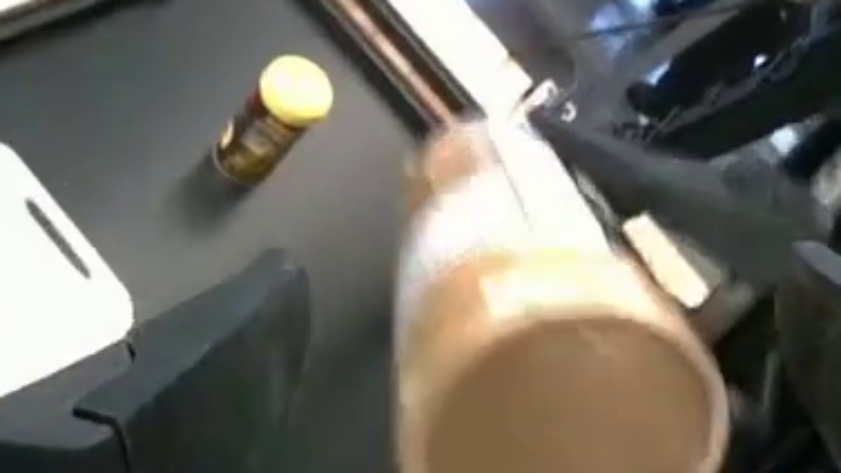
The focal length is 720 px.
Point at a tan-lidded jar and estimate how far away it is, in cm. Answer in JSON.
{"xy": [563, 402], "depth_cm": 12.4}
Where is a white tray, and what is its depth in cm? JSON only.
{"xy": [36, 315], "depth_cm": 42.5}
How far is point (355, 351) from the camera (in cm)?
55.5
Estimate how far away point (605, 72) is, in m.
2.338
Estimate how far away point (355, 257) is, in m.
0.595
